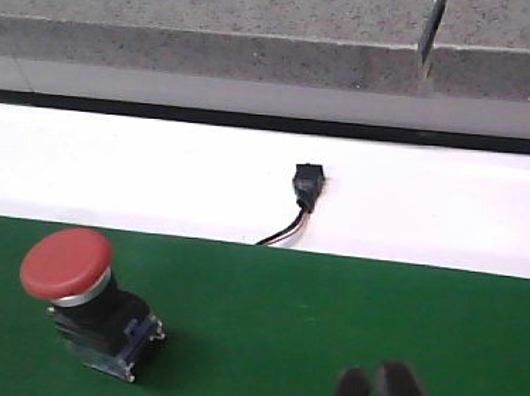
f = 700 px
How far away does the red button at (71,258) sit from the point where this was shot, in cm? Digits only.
29.8
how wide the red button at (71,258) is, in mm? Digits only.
37
